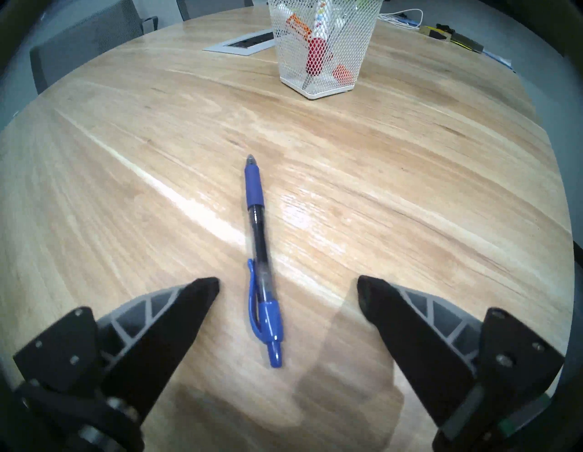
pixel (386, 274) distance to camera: 4.8in.
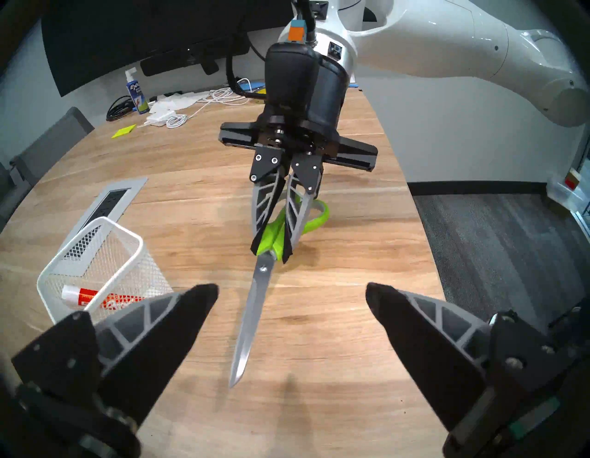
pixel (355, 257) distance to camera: 10.7in.
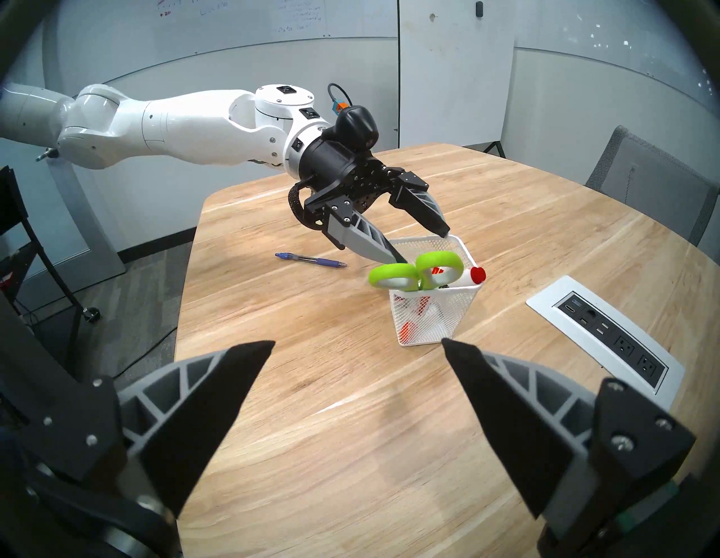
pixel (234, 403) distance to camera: 3.5in.
